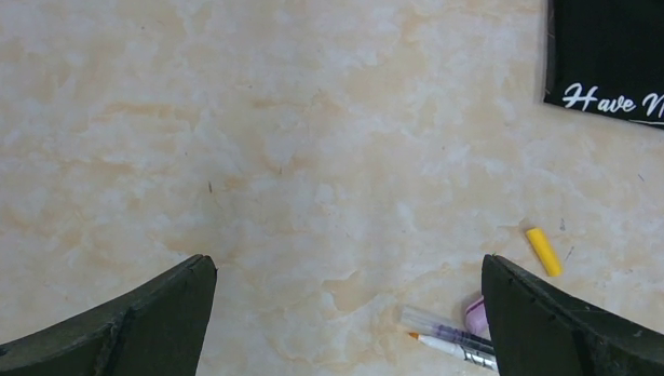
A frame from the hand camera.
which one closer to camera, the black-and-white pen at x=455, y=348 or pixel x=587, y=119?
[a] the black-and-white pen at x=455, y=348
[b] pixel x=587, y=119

a

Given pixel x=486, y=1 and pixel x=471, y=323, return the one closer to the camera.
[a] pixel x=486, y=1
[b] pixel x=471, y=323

b

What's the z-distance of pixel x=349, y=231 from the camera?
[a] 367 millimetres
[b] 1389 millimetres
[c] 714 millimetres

a

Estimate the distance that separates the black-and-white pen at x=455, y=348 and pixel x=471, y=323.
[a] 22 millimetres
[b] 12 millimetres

a

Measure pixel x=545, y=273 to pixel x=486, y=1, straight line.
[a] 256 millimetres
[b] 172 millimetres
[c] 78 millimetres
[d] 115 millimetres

a

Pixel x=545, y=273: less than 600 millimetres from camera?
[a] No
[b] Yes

b

